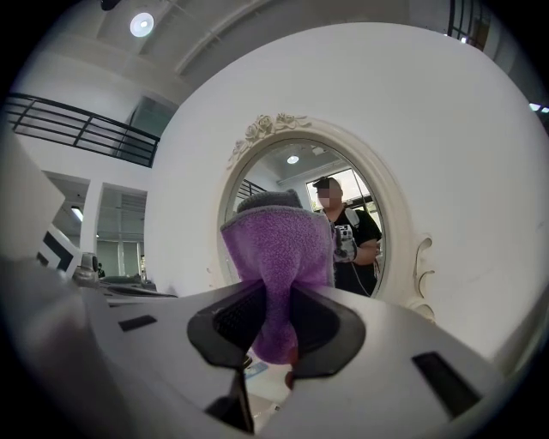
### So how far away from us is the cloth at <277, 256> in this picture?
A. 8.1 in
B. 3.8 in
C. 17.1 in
B. 3.8 in

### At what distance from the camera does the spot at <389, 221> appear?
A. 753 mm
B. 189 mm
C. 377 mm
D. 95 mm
B. 189 mm

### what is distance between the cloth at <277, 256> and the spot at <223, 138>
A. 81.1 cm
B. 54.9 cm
B. 54.9 cm

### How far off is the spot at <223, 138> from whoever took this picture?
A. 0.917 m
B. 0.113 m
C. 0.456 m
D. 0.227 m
C. 0.456 m

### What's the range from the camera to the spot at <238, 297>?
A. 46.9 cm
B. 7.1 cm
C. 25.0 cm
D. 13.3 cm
B. 7.1 cm

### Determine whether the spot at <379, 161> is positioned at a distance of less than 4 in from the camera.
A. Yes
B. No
B. No

